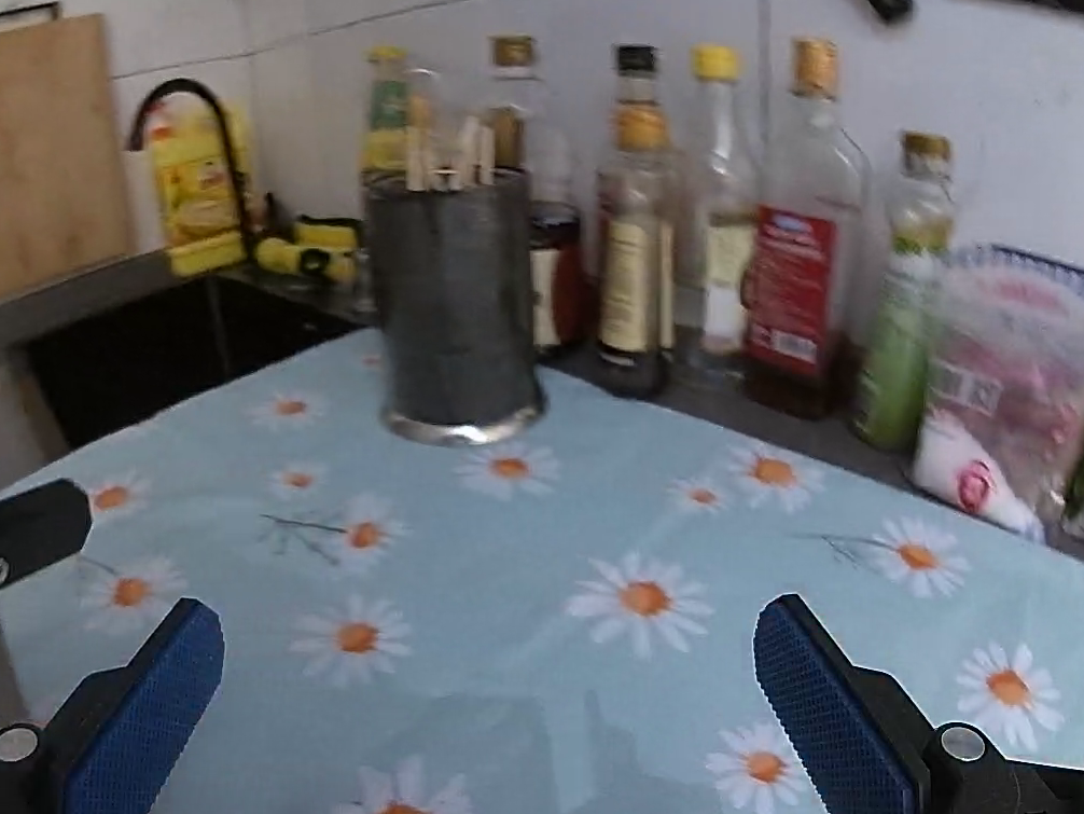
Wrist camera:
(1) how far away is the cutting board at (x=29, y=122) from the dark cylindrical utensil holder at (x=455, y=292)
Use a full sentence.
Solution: The real-world distance between the dark cylindrical utensil holder at (x=455, y=292) and the cutting board at (x=29, y=122) is approximately 72.5 cm.
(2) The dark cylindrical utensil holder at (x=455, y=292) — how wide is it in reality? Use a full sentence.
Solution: The physical width of the dark cylindrical utensil holder at (x=455, y=292) comes out to 9.7 cm.
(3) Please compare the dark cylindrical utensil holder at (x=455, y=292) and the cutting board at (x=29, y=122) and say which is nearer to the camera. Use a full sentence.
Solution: In the comparison between the dark cylindrical utensil holder at (x=455, y=292) and the cutting board at (x=29, y=122), the closer to the camera is the dark cylindrical utensil holder.
